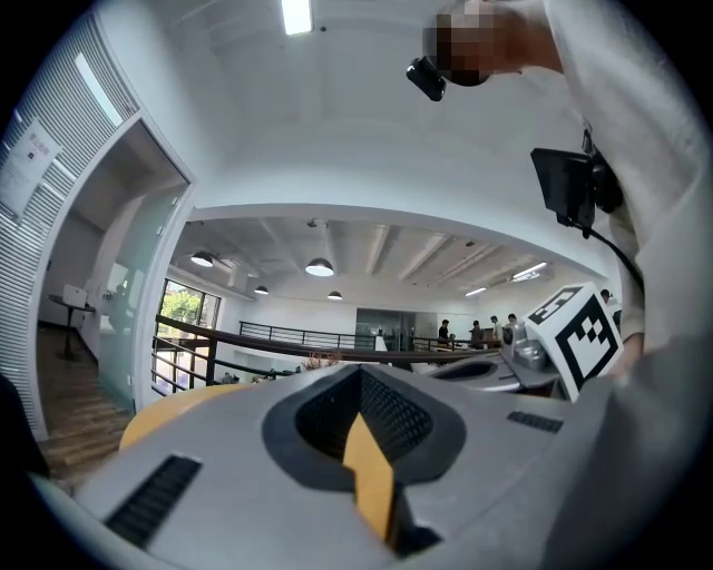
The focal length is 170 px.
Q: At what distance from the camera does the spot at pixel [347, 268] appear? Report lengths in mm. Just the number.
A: 5609
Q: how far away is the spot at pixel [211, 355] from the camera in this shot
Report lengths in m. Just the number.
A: 0.960
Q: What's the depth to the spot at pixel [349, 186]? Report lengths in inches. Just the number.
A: 51.2
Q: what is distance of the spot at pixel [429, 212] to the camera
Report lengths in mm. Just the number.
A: 1273
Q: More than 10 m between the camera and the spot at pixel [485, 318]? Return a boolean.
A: False
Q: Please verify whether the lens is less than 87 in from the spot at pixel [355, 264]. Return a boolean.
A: False
